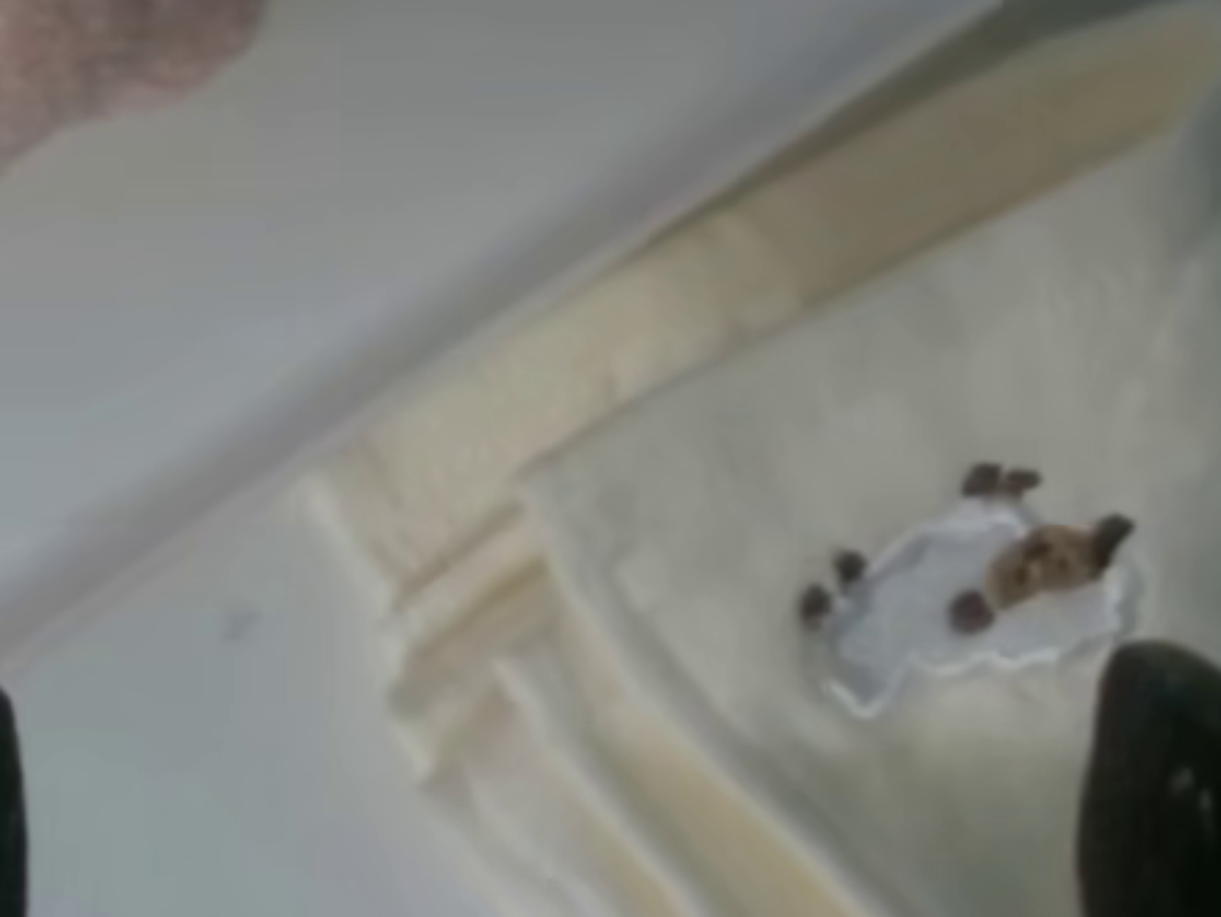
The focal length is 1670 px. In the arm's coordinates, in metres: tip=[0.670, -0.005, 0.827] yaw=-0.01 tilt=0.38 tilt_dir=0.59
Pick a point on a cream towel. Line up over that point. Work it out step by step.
Cream towel: pixel (421, 509)
Where the gripper would land: (304, 452)
Offset right in the image ≈ 0.014 m
Offset up in the image ≈ -0.009 m
Image right, in the arm's axes = (cos(yaw), sin(yaw)) = (cos(-0.01), sin(-0.01)) = (1.000, -0.010)
Image up, in the arm's axes = (-sin(yaw), cos(yaw)) = (0.010, 1.000)
Move = offset right × image right + offset up × image up = 0.014 × (1.000, -0.010) + (-0.009) × (0.010, 1.000) = (0.014, -0.009) m
Goal = tip + move = (0.670, -0.005) + (0.014, -0.009) = (0.684, -0.014) m
Length of the move = √(0.014² + (-0.009)²) = 0.017 m
Lined up before moving (within 0.02 m)? 0.017 < 0.02, so yes
